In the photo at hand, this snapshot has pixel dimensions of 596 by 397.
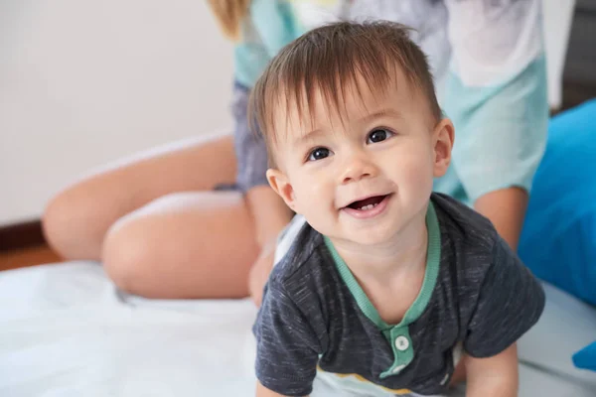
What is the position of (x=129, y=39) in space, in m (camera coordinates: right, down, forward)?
(-0.45, -0.42, 1.59)

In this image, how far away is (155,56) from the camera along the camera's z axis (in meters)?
1.63

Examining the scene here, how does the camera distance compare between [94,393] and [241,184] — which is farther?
[241,184]

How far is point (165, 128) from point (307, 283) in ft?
4.03

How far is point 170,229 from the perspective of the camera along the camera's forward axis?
93 centimetres

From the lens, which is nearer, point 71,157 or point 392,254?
point 392,254

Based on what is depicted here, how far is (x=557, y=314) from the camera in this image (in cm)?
79

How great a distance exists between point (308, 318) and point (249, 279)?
292 mm

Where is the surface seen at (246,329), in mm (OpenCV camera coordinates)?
(-72, 184, 847)

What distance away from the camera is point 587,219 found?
78 centimetres

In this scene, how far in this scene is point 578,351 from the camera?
2.25 ft

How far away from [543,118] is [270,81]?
41cm

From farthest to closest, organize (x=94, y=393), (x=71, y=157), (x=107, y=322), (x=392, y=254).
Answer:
(x=71, y=157), (x=107, y=322), (x=94, y=393), (x=392, y=254)

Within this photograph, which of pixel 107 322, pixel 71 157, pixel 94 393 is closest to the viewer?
pixel 94 393

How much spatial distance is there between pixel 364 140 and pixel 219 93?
1.30m

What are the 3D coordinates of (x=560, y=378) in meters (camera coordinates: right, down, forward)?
(0.31, 0.21, 0.71)

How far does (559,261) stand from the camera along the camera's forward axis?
83cm

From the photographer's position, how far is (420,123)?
530 millimetres

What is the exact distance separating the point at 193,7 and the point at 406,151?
127 centimetres

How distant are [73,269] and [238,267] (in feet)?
1.01

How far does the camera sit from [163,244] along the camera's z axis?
92 centimetres

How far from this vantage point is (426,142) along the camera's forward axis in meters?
0.53

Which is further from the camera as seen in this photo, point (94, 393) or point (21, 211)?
point (21, 211)
